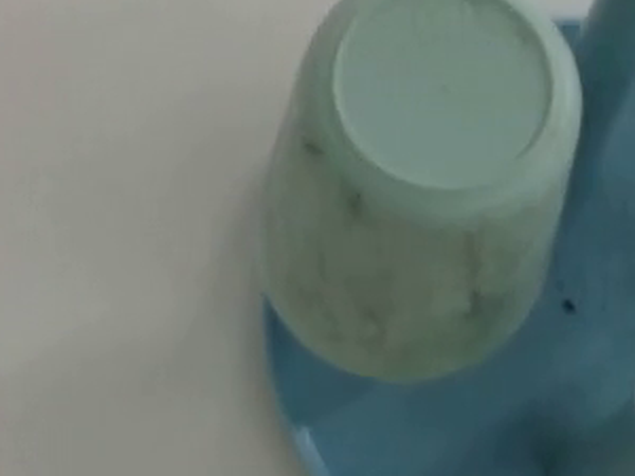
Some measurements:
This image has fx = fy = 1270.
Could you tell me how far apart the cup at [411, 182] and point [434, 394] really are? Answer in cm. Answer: Just about 15.6 centimeters.
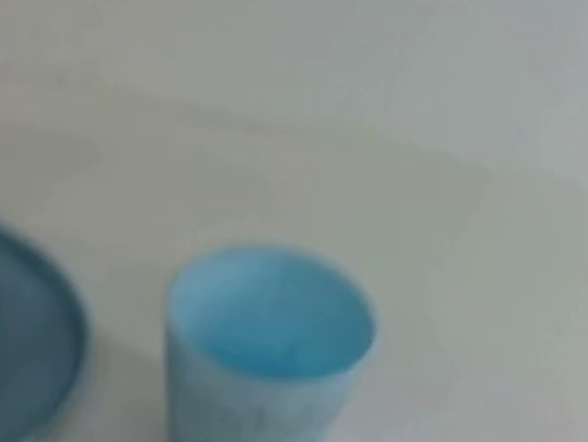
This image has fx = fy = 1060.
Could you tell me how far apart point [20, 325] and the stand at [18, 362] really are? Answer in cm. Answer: Just about 2.3 centimeters.
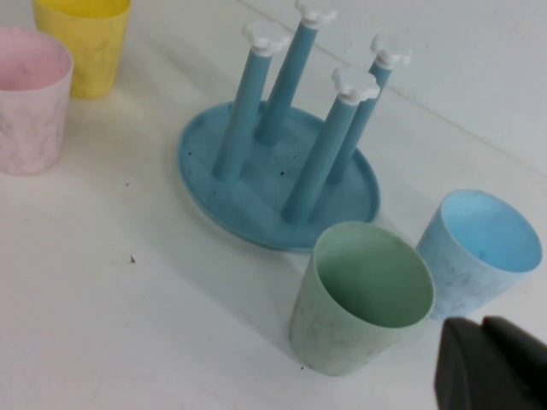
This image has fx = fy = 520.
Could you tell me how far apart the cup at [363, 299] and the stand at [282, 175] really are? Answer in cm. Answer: Just about 15.8 centimeters.
